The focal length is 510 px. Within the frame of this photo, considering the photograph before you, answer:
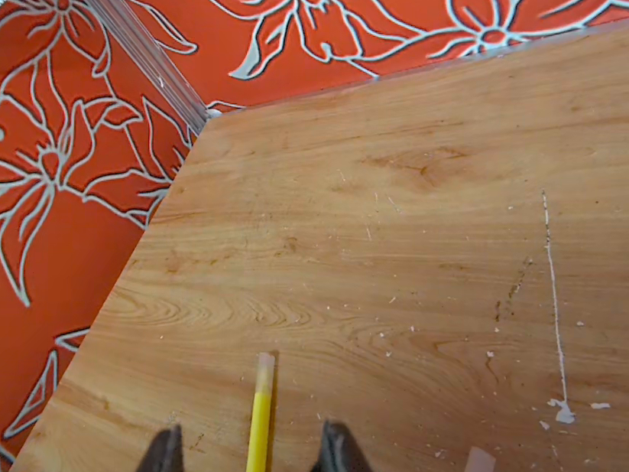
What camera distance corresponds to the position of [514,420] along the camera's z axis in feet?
1.255

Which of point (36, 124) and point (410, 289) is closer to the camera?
point (410, 289)

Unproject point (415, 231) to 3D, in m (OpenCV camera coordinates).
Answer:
(0.093, -0.008, 0.511)

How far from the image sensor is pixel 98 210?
0.750 m

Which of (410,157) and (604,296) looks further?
(410,157)

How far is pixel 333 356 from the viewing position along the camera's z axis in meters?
0.477

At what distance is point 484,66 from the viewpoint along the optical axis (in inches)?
23.35

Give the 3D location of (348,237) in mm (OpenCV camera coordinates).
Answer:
(31, -2, 547)

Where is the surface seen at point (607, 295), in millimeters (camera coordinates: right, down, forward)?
(201, 35, 398)

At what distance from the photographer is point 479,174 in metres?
0.511

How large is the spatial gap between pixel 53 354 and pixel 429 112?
1.893ft

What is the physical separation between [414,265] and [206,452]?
246mm

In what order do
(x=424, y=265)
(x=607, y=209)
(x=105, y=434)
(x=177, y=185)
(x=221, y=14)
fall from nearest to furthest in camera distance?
1. (x=607, y=209)
2. (x=424, y=265)
3. (x=105, y=434)
4. (x=221, y=14)
5. (x=177, y=185)

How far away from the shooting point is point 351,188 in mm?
587

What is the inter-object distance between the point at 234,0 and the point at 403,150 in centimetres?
32.0

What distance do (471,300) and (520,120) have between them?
18.8cm

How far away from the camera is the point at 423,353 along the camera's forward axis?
440 millimetres

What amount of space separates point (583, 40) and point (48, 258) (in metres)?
0.694

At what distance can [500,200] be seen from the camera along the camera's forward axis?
1.586 ft

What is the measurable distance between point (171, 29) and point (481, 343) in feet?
2.041

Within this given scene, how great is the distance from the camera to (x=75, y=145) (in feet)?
2.347

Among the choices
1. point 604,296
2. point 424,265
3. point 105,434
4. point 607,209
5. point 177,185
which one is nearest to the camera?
point 604,296

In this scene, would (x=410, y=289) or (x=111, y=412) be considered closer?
(x=410, y=289)
